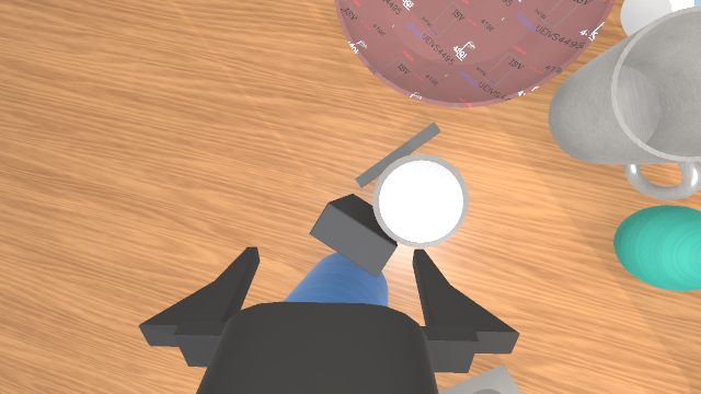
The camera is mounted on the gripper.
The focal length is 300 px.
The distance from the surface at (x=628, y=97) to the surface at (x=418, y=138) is 7.0 inches.
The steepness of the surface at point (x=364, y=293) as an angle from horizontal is 90°.
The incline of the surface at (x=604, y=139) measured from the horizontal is 89°.
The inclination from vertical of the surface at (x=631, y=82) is 90°.
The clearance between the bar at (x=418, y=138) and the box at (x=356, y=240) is 0.4 inches.
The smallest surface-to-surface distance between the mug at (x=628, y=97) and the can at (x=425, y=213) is 4.3 inches.
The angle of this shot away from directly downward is 9°.
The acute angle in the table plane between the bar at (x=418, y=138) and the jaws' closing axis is 36°.
